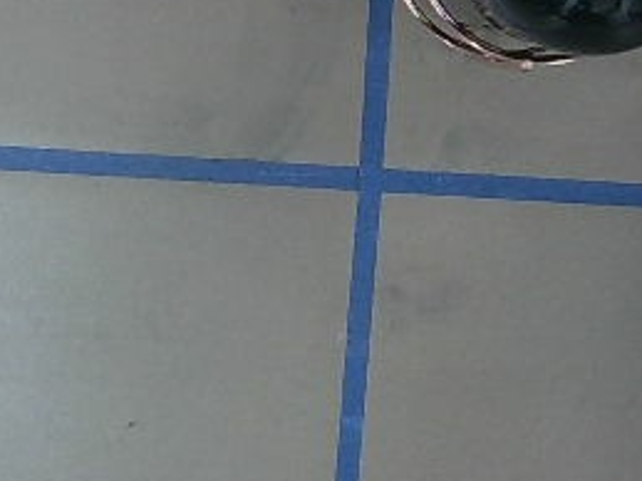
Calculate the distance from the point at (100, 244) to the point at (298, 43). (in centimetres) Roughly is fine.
12 cm

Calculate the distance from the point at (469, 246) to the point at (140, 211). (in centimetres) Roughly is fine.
14 cm

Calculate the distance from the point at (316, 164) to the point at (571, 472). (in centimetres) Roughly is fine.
17 cm

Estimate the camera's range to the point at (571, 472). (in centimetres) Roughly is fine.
50 cm

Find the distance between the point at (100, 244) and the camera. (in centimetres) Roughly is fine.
48 cm

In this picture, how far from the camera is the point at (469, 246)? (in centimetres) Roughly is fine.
48 cm

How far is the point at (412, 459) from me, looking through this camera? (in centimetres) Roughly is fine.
50 cm

